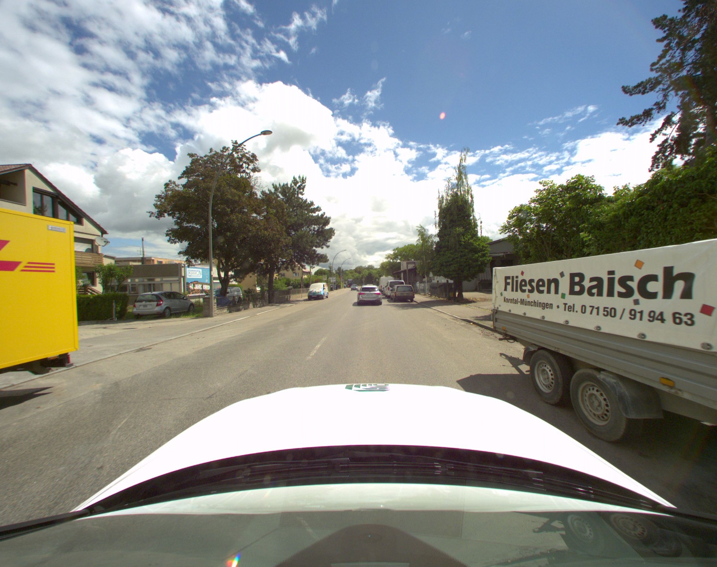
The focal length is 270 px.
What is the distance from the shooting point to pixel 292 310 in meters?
17.6

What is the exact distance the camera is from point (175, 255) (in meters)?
21.4

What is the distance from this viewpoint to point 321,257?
29053 mm

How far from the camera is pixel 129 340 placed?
8.69m

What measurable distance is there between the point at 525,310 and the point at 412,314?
31.0ft

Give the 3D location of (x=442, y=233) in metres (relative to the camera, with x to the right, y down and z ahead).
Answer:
(6.12, -3.70, 20.78)

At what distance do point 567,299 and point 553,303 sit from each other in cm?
23

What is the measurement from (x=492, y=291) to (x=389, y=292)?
74.5ft

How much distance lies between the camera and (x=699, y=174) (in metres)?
4.62

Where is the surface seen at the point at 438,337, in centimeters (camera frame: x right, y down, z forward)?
(209, 152, 747)

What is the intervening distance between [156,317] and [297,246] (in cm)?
1155

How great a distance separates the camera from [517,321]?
3913mm

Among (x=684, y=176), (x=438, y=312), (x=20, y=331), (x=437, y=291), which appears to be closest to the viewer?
(x=20, y=331)

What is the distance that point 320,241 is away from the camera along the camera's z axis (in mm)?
26956

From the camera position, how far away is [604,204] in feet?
23.8

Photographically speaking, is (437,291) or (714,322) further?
(437,291)

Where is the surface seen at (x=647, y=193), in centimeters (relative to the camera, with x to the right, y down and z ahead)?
(573, -176, 542)

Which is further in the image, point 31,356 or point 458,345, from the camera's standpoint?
point 458,345

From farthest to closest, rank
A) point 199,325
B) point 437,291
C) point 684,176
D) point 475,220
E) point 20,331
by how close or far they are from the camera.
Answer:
point 437,291 → point 475,220 → point 199,325 → point 684,176 → point 20,331

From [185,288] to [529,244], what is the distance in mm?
31295

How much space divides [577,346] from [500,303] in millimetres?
1697

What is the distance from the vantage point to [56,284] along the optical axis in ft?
14.0
